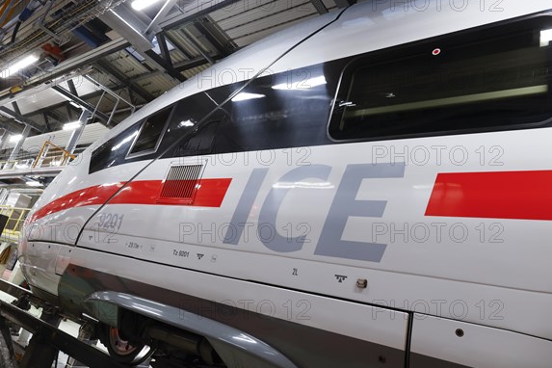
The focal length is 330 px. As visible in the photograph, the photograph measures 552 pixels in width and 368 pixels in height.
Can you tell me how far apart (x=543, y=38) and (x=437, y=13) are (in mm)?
499

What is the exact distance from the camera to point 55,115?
1529cm

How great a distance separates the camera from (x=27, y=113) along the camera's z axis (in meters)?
15.1

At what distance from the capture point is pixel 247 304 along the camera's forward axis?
5.46 feet

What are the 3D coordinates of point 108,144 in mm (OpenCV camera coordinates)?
(-1585, -369, 3084)

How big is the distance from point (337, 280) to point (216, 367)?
4.43 ft

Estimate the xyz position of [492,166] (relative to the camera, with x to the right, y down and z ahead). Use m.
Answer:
(0.84, -0.07, 1.28)

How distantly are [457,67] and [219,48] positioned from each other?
19.9 ft

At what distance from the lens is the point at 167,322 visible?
6.20 ft

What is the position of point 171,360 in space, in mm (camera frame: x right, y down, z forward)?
(-753, 1278, 2371)

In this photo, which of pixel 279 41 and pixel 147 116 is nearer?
pixel 279 41

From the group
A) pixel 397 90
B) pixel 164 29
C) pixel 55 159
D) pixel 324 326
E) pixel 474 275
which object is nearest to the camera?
pixel 474 275

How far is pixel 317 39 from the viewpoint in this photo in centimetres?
213

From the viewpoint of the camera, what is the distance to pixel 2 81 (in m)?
10.5

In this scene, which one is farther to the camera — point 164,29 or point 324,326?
point 164,29

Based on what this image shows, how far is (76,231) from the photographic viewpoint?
256 cm

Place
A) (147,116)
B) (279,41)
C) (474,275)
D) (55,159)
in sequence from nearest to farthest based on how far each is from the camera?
(474,275) → (279,41) → (147,116) → (55,159)

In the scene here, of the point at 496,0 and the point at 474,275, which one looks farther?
the point at 496,0

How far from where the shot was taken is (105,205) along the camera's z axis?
2476mm

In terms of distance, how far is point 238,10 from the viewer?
5462 mm

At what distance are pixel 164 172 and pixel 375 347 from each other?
1.71 metres

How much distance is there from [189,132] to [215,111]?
0.84ft

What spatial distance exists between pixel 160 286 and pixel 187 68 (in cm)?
662
